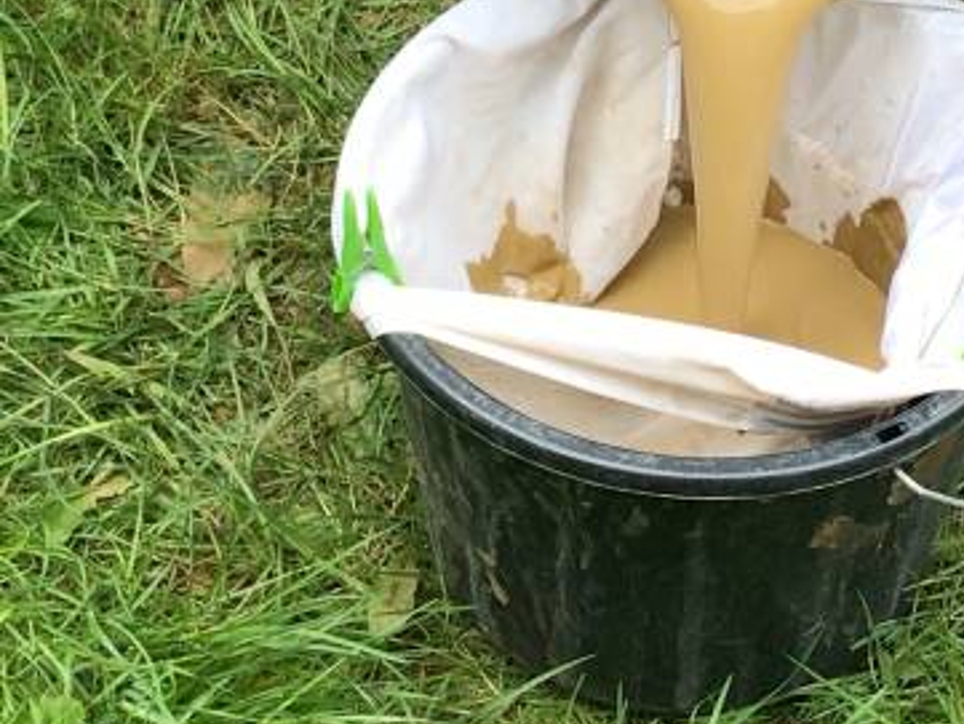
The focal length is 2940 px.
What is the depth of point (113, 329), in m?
1.669
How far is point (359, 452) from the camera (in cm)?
162.3
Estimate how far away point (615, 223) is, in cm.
169.2
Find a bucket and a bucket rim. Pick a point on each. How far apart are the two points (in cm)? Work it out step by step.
Bucket: at (676, 540), depth ≈ 138.8 cm
Bucket rim: at (671, 468), depth ≈ 134.1 cm
Offset across the image ≈ 3.9 cm
Depth offset = 138.8 - 134.1 = 4.7 cm
Total distance = sqrt(offset across the image^2 + depth offset^2) = sqrt(3.9^2 + 4.7^2) = 6.1 cm
